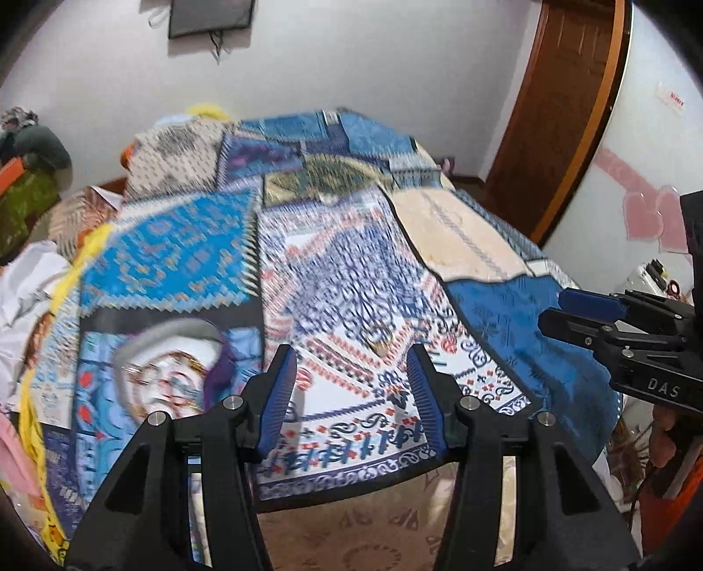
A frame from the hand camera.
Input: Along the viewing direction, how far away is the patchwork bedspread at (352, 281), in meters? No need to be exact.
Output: 0.21 m
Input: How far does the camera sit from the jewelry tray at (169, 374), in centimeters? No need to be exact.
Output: 15 cm
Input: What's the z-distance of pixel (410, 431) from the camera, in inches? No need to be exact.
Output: 5 in
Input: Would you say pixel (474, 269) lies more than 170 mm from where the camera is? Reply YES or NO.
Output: YES
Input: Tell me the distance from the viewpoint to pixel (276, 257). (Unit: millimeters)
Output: 279 mm
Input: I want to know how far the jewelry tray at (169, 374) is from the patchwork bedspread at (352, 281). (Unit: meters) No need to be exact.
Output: 0.16 m
